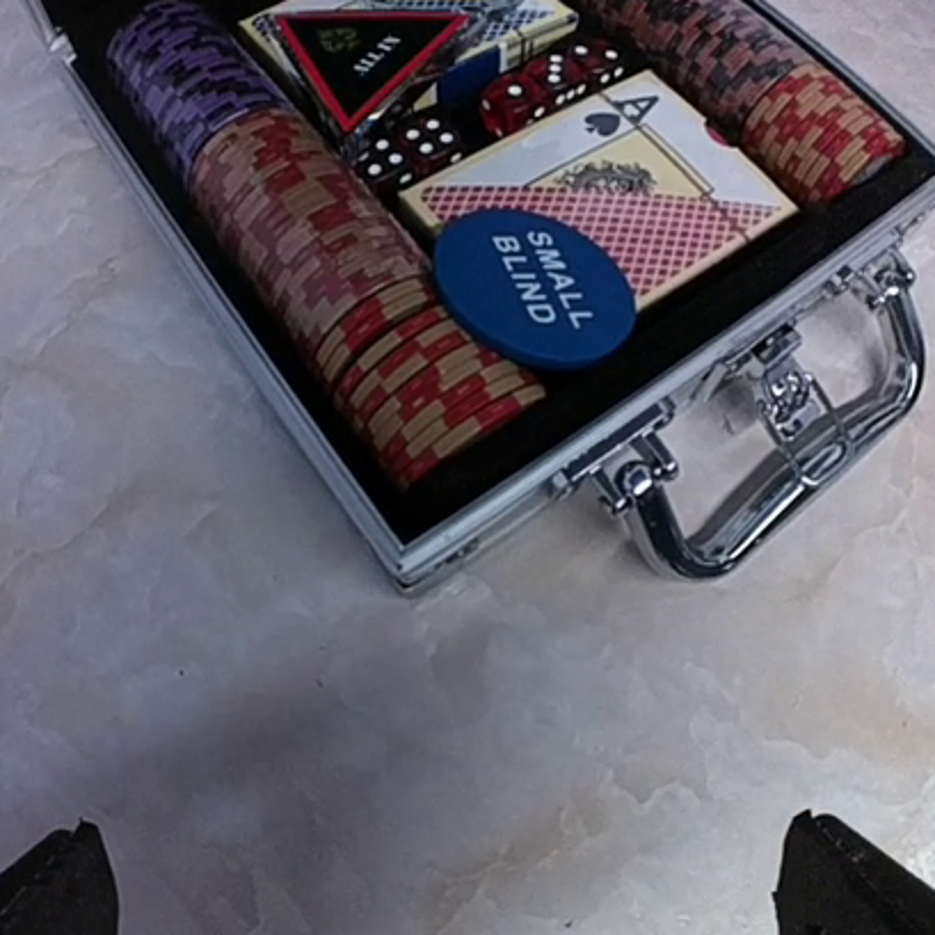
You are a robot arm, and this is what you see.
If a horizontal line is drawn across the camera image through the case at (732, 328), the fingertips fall below it.
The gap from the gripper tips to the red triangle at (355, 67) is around 20.2cm.
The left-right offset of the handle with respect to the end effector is 9.6cm right.
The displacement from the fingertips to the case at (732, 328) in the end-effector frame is 7.0cm right, 4.0cm up and 11.3cm forward.
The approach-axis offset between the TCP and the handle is 10.7cm.
